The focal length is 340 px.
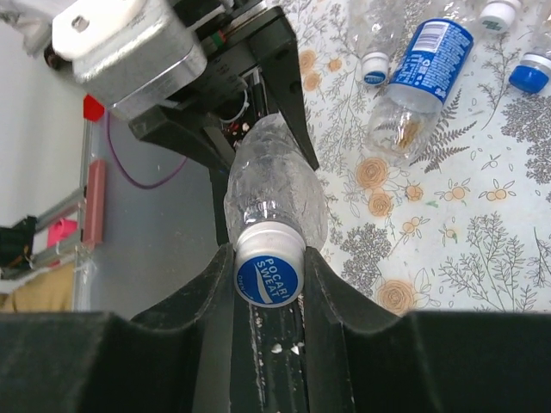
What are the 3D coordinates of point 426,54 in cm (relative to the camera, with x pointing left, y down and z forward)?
(-15.3, -15.8, 34.1)

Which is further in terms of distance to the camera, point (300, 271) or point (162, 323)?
point (300, 271)

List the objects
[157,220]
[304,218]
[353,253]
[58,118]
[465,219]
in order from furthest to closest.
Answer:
[58,118], [157,220], [353,253], [465,219], [304,218]

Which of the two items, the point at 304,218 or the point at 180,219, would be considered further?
the point at 180,219

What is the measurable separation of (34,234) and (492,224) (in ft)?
3.43

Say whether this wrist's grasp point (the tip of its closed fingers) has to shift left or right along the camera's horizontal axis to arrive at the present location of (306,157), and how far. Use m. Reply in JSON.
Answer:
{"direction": "right", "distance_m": 0.023}

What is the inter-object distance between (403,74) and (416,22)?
0.387 feet

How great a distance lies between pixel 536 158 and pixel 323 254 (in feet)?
0.78

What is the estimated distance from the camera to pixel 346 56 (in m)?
0.46

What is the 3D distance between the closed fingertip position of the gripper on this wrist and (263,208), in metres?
0.02

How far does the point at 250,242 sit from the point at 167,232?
19.98 inches

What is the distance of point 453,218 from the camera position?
1.125ft

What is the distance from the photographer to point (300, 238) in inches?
5.67

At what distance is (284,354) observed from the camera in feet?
1.40

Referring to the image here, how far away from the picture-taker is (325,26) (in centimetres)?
49.6

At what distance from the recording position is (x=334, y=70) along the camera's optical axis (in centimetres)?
46.9

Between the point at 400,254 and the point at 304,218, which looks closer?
the point at 304,218

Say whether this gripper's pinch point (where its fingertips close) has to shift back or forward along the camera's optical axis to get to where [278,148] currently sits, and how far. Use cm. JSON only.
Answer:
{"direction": "forward", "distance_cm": 5.1}

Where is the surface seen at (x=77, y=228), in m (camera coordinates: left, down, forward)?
(0.463, 0.042, 0.784)

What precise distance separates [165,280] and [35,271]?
1.907ft

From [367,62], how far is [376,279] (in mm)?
248

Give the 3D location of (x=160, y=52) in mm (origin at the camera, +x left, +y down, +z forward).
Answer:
(39, -53, 112)

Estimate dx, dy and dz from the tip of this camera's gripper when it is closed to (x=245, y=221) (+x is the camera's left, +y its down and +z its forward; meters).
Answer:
(0.012, -0.014, 0.008)

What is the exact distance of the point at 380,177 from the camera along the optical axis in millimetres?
397

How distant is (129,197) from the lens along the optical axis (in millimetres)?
710

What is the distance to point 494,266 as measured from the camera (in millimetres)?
314

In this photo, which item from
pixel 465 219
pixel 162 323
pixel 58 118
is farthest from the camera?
pixel 58 118
